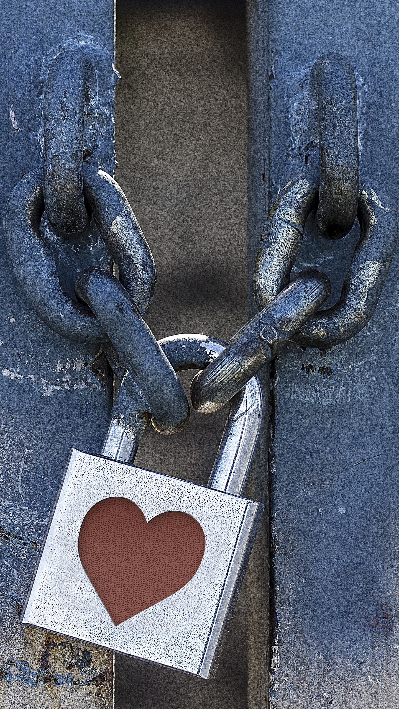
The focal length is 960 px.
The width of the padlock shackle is 3.8 cm.
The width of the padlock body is 5.0 cm.
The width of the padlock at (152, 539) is 5.0 cm.
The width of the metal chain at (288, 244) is 3.4 cm.
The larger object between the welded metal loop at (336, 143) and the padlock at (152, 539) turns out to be the padlock.
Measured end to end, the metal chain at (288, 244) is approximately 9.9 cm.
